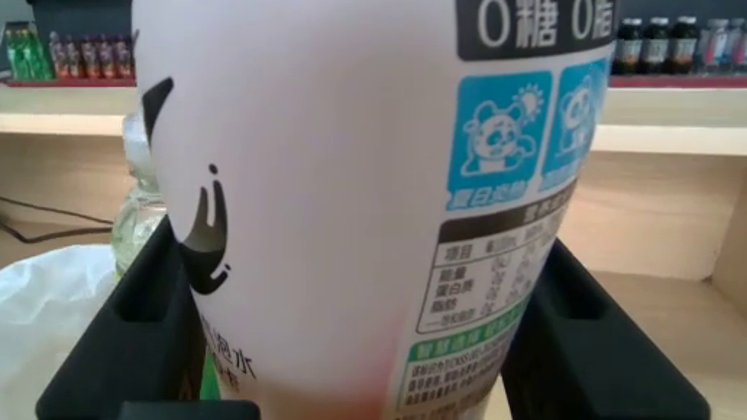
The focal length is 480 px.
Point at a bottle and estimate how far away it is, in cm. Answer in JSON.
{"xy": [355, 183], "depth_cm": 5.7}
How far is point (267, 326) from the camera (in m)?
0.072
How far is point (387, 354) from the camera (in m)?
0.071
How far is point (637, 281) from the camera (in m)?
0.447
